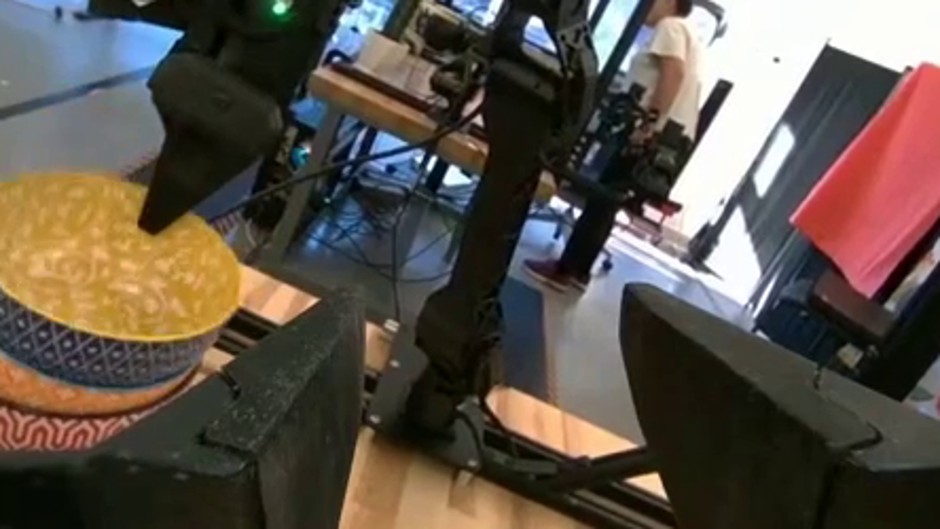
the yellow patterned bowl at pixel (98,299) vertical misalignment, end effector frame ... 11.0 cm down
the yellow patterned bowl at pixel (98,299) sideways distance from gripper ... 17.9 cm left
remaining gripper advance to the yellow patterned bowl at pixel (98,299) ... 20.8 cm
